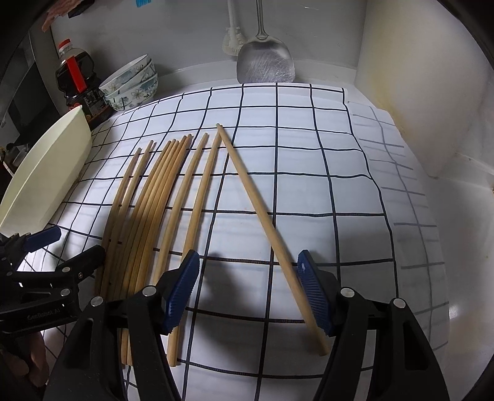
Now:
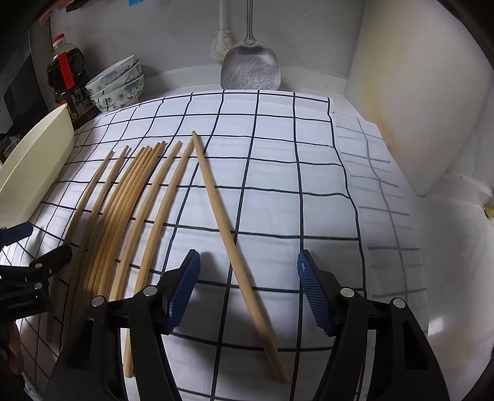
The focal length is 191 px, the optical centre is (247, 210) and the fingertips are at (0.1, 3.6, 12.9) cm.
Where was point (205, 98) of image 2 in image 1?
[225, 92]
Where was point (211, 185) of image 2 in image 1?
[244, 172]
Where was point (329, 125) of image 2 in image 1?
[346, 113]
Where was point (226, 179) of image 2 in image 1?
[258, 165]
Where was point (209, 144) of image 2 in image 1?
[236, 135]
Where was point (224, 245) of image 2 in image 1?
[263, 227]
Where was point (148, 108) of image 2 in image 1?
[167, 104]
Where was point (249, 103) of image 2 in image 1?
[268, 95]
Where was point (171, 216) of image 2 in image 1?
[209, 203]
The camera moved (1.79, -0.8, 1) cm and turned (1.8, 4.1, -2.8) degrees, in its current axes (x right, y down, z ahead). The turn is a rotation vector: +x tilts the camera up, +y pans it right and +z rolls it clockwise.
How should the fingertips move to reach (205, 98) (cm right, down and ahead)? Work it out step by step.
Same point in image 1: (225, 92)
Lens distortion: too large to triangulate
Depth by eye ≈ 22.4 cm
Right of the camera ≈ -5.8 cm
Down from the camera ≈ -15.3 cm
From the fingertips = (right, down, depth) - fingertips = (-5.8, -15.3, 22.4) - (0.1, 3.6, 12.9) = (-5.9, -18.9, 9.5) cm
If I closed now, would that point be between the fingertips? no
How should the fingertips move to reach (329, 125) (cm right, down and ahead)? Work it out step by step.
Same point in image 1: (346, 113)
Lens distortion: too large to triangulate
Depth by eye ≈ 20.3 cm
Right of the camera ≈ 10.1 cm
Down from the camera ≈ -10.6 cm
From the fingertips = (right, down, depth) - fingertips = (10.1, -10.6, 20.3) - (0.1, 3.6, 12.9) = (10.0, -14.2, 7.4) cm
If I closed now, would that point be between the fingertips? no
